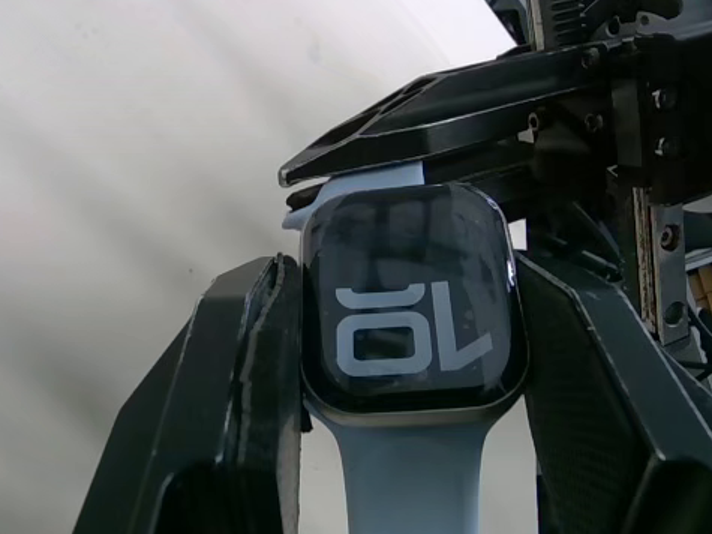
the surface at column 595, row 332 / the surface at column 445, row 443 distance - 3 cm
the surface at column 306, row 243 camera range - 10 cm
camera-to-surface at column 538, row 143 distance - 13 cm
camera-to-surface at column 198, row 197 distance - 22 cm
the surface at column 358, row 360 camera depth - 8 cm
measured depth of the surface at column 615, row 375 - 6 cm
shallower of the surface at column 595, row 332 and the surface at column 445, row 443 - the surface at column 595, row 332
